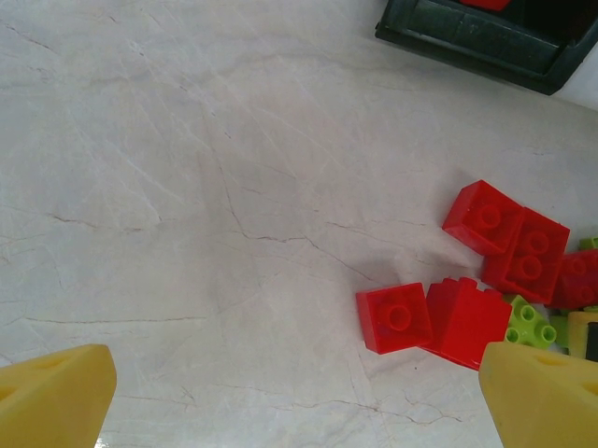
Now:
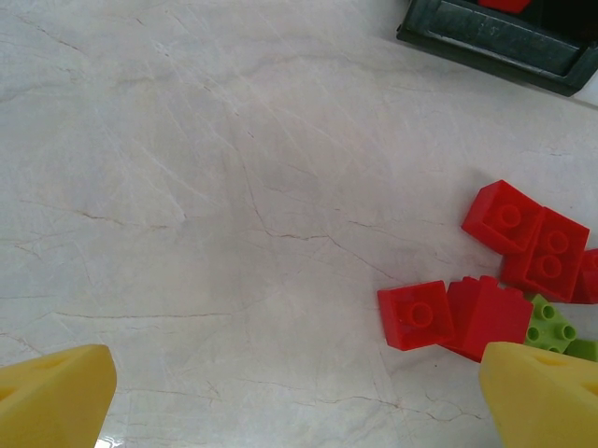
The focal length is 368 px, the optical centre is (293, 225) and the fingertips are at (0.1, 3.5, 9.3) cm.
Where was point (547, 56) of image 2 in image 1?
[527, 54]
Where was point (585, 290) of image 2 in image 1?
[564, 292]
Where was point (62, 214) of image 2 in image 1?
[32, 217]
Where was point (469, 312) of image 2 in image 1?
[447, 314]
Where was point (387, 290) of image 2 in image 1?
[366, 292]
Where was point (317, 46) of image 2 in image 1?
[296, 44]
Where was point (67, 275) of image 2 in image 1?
[38, 280]
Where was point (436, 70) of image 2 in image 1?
[417, 69]
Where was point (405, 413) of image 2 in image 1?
[385, 417]
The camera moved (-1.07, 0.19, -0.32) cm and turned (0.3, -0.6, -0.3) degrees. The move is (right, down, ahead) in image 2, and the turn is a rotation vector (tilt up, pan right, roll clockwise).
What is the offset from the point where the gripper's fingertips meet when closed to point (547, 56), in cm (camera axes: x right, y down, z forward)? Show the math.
Same point in image 1: (527, 54)
Lens distortion: small
With the camera's turn undone = (527, 54) rotated by (-0.3, 0.6, 0.3) degrees = (533, 56)
Disparity in x = 533 - 547 = -14 px
Pixels from centre = 533 - 293 = 240 px
Depth = (focal length * move right - pixels from centre * move ahead) / disparity = (368 * (-1.07) - 240 * (-0.32)) / (-14) = (-393.76 - (-76.8)) / (-14) = -316.96 / (-14) = 22.6 cm
Right of the camera ~ 15.8 cm
Down from the camera ~ -10.5 cm
From the fingertips = (right, down, depth) - fingertips = (15.8, -10.5, 22.6) - (0.1, 3.5, 9.3) = (15.7, -14.0, 13.3) cm
Between the fingers? no
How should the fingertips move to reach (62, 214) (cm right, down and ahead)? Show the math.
Same point in image 1: (32, 217)
Lens distortion: small
With the camera's turn undone = (32, 217) rotated by (-0.3, 0.6, 0.3) degrees = (38, 218)
Disparity in x = 38 - 62 = -24 px
Pixels from centre = 38 - 293 = -255 px
Depth = (focal length * move right - pixels from centre * move ahead) / disparity = (368 * (-1.07) - (-255) * (-0.32)) / (-24) = (-393.76 - 81.6) / (-24) = -475.36 / (-24) = 19.8 cm
Right of the camera ~ -12.6 cm
Down from the camera ~ -0.6 cm
From the fingertips = (right, down, depth) - fingertips = (-12.6, -0.6, 19.8) - (0.1, 3.5, 9.3) = (-12.7, -4.1, 10.5) cm
Between the fingers? no
